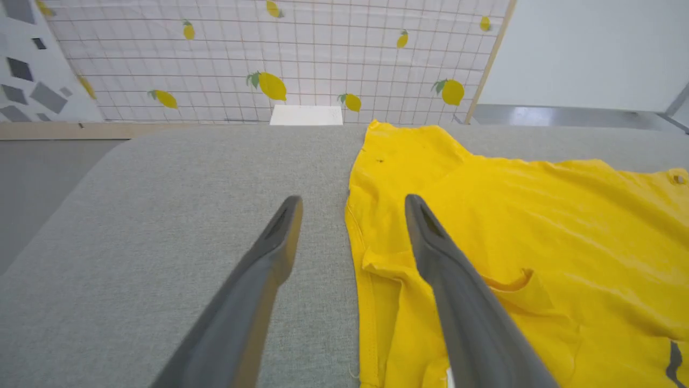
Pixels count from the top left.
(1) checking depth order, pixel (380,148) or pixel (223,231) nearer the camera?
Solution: pixel (223,231)
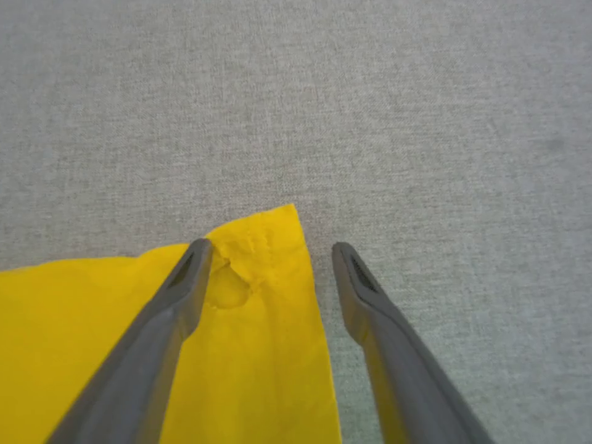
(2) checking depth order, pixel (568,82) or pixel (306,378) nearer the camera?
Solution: pixel (306,378)
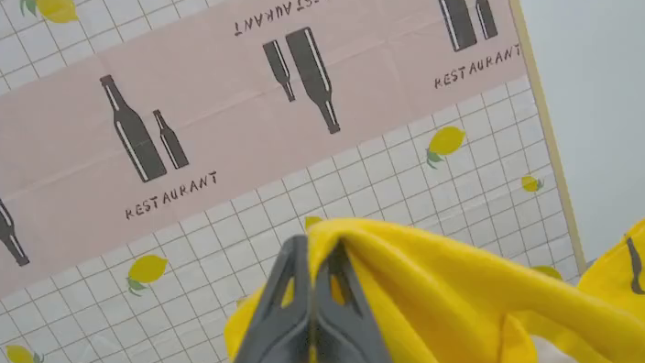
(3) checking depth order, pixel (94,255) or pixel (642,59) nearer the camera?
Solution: pixel (94,255)
